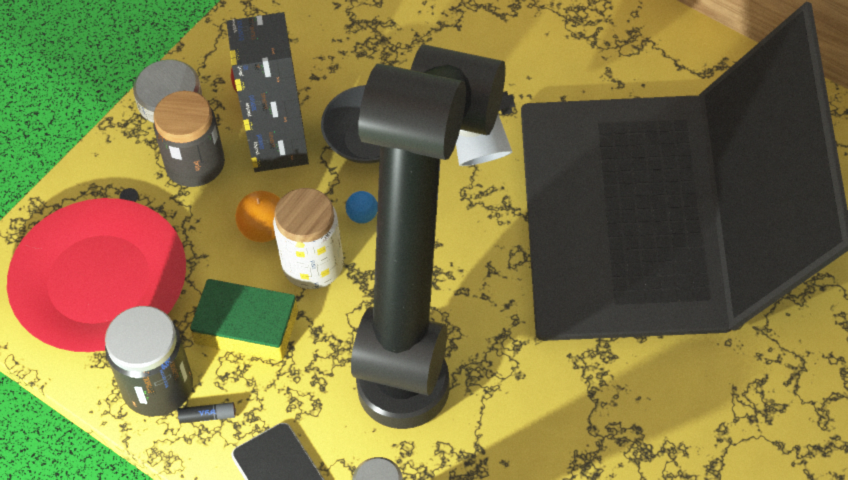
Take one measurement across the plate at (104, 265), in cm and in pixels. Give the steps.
Real size ~ 21.5 cm
Edges: (17, 317), (171, 227)
Size in the image = sqrt((171 - 17)**2 + (317 - 227)**2) = 178 px
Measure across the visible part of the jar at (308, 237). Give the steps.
Real size ~ 7.2 cm
Edges: (277, 243), (339, 233)
Size in the image = sqrt((339 - 277)**2 + (243 - 233)**2) = 63 px
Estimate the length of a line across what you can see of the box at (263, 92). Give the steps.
Real size ~ 6.9 cm
Edges: (239, 97), (296, 87)
Size in the image = sqrt((296 - 239)**2 + (97 - 87)**2) = 58 px
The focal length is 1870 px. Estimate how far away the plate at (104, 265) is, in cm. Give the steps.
Distance = focal length * real size / size in the image = 1870 * 21.5 / 178 = 225.9 cm
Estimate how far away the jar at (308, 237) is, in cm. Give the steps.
Distance = focal length * real size / size in the image = 1870 * 7.2 / 63 = 213.7 cm
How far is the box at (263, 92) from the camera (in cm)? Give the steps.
Distance = focal length * real size / size in the image = 1870 * 6.9 / 58 = 222.5 cm
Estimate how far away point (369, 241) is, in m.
2.29
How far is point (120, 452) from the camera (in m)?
2.17
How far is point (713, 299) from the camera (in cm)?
221.5
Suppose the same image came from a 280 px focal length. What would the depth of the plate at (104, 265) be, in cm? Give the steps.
Distance = focal length * real size / size in the image = 280 * 21.5 / 178 = 33.8 cm
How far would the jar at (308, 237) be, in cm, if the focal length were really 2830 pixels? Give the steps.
Distance = focal length * real size / size in the image = 2830 * 7.2 / 63 = 323.4 cm
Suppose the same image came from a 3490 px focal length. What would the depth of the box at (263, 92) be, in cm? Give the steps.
Distance = focal length * real size / size in the image = 3490 * 6.9 / 58 = 415.2 cm
